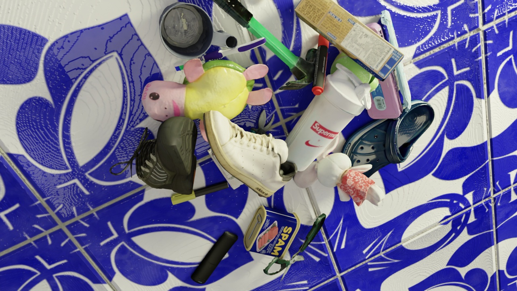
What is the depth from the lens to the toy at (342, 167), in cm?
79.2
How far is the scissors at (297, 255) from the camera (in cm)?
87.7
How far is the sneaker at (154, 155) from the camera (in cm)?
66.6
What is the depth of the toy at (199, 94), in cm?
68.2
